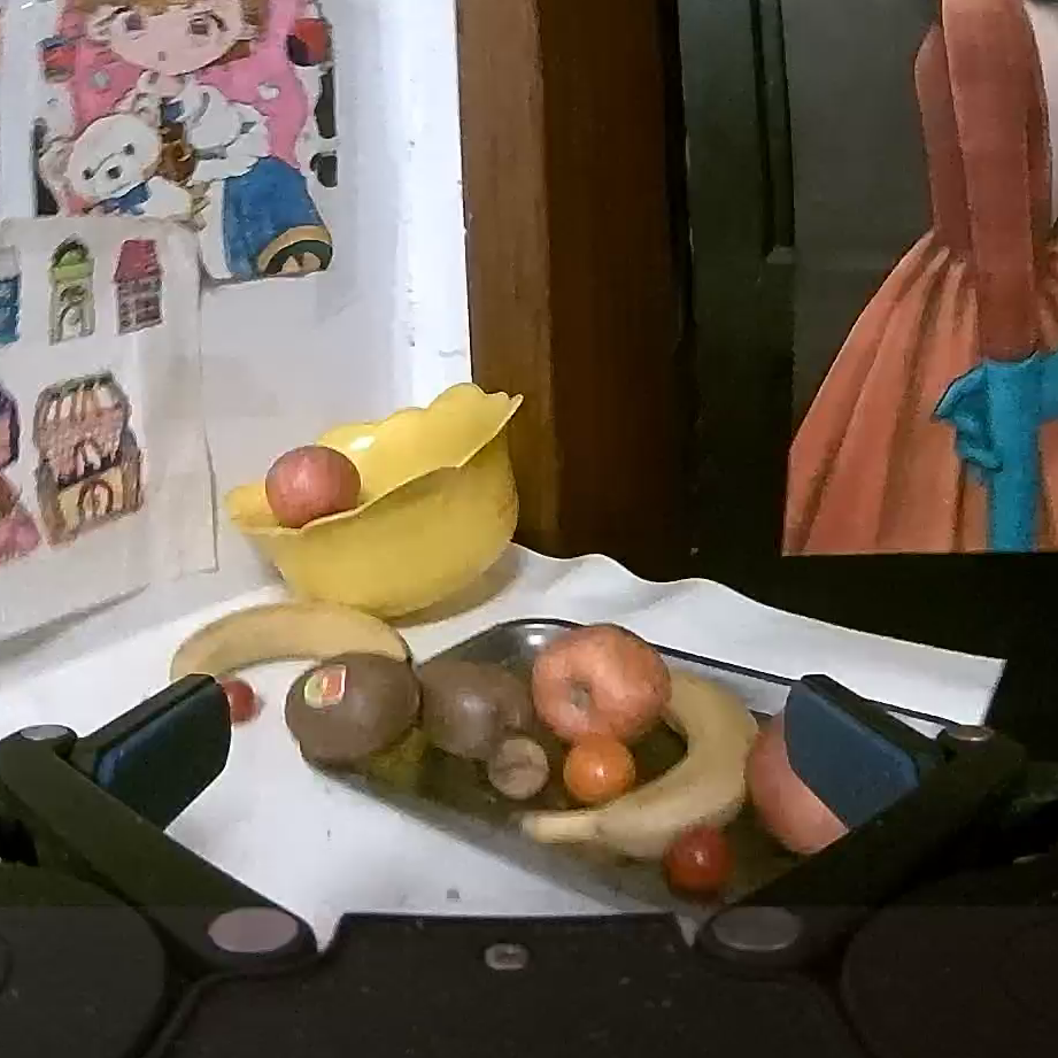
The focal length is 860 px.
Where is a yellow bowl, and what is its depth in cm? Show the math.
Pixel: (437, 516)
Opposite edges: (268, 556), (511, 471)
Size in the image = sqrt((511 - 268)^2 + (556 - 471)^2) = 257 px
Actual size ≈ 16.5 cm
Depth = focal length * actual size / size in the image = 860 * 16.5 / 257 = 55.2 cm
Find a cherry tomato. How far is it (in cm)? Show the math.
Pixel: (596, 770)
Opposite edges: (565, 786), (631, 753)
Size in the image = sqrt((631 - 565)^2 + (786 - 753)^2) = 74 px
Actual size ≈ 3.3 cm
Depth = focal length * actual size / size in the image = 860 * 3.3 / 74 = 38.4 cm
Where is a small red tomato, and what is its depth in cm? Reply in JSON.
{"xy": [699, 863], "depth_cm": 29.4}
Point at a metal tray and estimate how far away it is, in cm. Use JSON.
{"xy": [449, 796], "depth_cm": 36.6}
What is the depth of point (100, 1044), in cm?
4.0
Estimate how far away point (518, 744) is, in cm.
37.9
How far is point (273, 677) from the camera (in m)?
0.500
